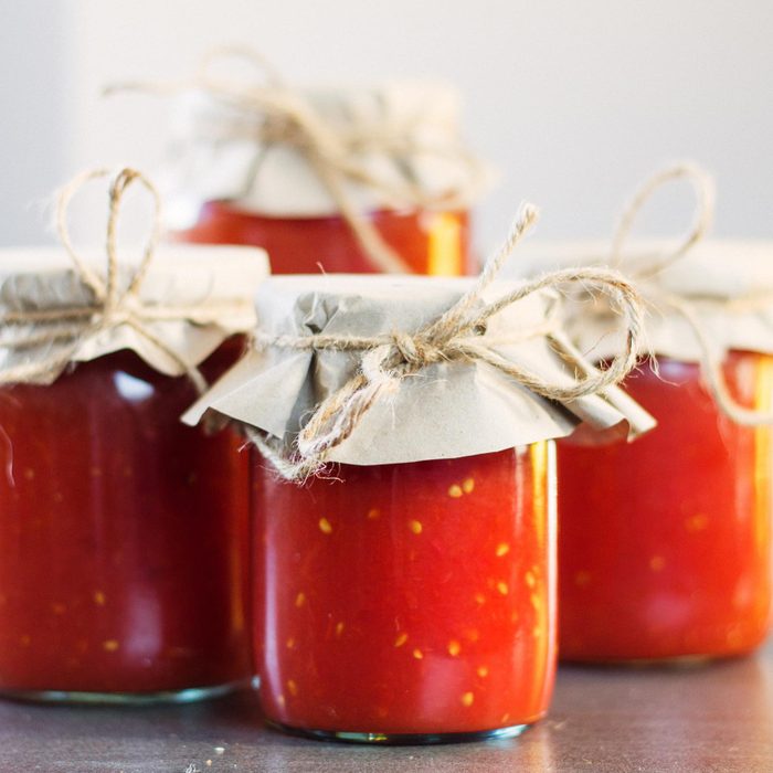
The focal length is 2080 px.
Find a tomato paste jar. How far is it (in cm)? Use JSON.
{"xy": [402, 507], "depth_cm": 51.0}
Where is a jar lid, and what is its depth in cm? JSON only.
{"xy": [415, 368], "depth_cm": 50.6}
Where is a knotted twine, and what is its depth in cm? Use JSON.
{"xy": [449, 347], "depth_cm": 50.6}
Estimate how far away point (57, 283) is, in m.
0.549
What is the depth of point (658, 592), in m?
0.612
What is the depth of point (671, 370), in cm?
60.3
